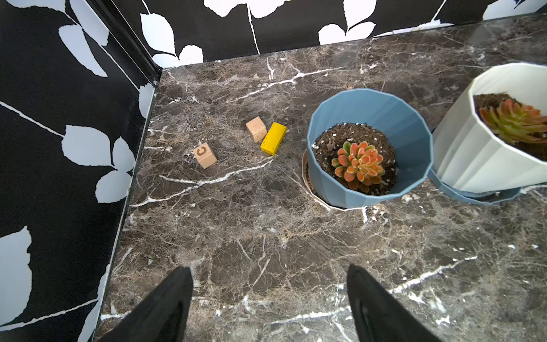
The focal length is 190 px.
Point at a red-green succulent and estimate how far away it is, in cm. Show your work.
Position in the image: (359, 169)
Endpoints: (344, 180), (376, 149)
Size in pixels = √((376 - 344)² + (180 - 149)²) = 45 px
True size ≈ 5.6 cm
Distance = focal length · true size / size in pixels = 190 · 5.6 / 45 = 23.6 cm
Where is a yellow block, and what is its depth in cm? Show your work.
Position in the image: (278, 130)
Endpoints: (266, 152), (280, 124)
Size in pixels = √((280 - 266)² + (152 - 124)²) = 31 px
True size ≈ 5.9 cm
Distance = focal length · true size / size in pixels = 190 · 5.9 / 31 = 36.2 cm
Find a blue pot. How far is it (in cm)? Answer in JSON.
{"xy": [363, 106], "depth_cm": 26.7}
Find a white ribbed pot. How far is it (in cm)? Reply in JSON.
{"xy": [477, 164], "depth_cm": 23.5}
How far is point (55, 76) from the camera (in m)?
0.31
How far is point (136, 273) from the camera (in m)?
0.31
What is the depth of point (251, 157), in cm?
37.3
